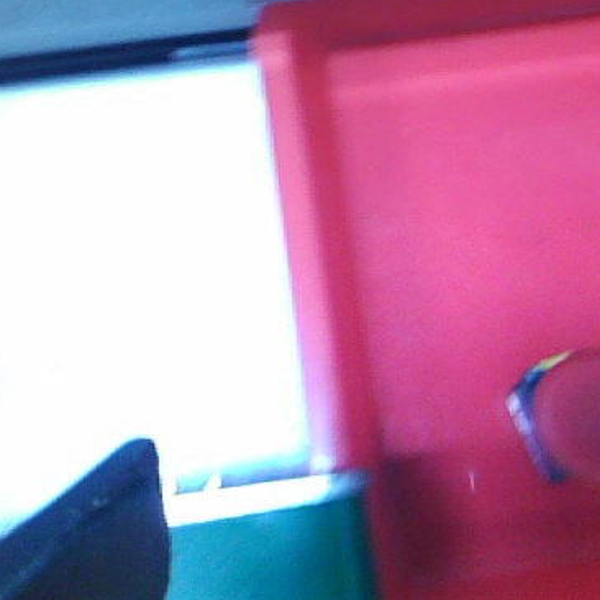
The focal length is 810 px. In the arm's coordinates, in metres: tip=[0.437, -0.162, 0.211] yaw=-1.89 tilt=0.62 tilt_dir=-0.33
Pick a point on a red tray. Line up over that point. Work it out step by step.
Red tray: pixel (533, 166)
Where the gripper would land: (419, 488)
Offset right in the picture ≈ 0.049 m
Offset up in the picture ≈ 0.123 m
Picture right, in the arm's axes = (cos(yaw), sin(yaw)) = (cos(-1.89), sin(-1.89)) = (-0.314, -0.949)
Picture up, in the arm's axes = (-sin(yaw), cos(yaw)) = (0.949, -0.314)
Move = offset right × picture right + offset up × picture up = 0.049 × (-0.314, -0.949) + 0.123 × (0.949, -0.314) = (0.101, -0.085) m
New position = tip + move = (0.437, -0.162) + (0.101, -0.085) = (0.538, -0.247) m
Length of the move = √(0.101² + (-0.085)²) = 0.132 m
Lined up before the move (within 0.02 m)? 0.132 ≥ 0.02, so no
